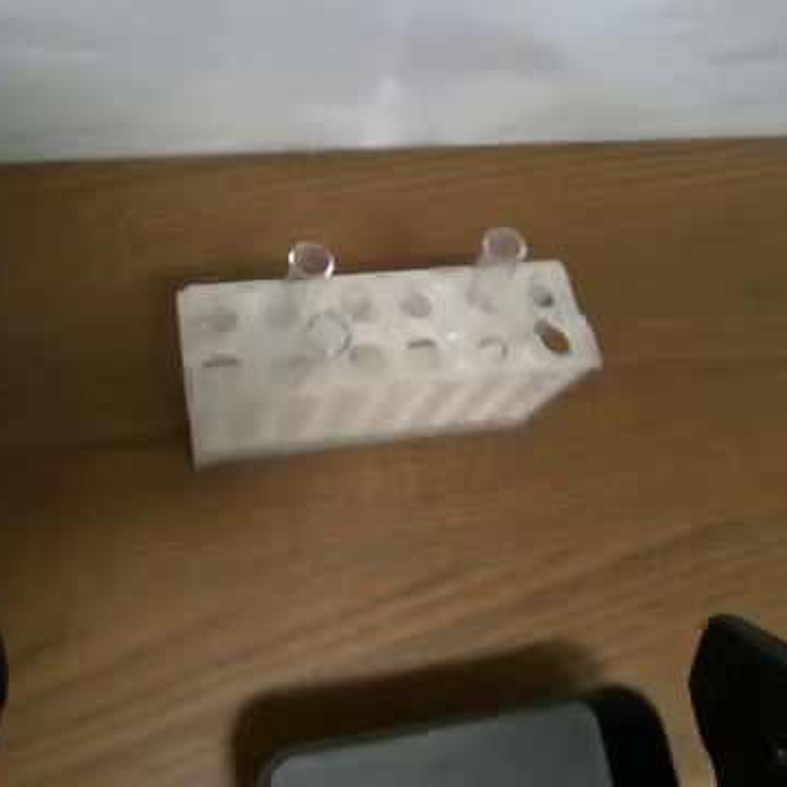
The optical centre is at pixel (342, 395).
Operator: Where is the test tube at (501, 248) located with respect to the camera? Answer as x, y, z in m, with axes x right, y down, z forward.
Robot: (0.067, -0.062, 0.300)
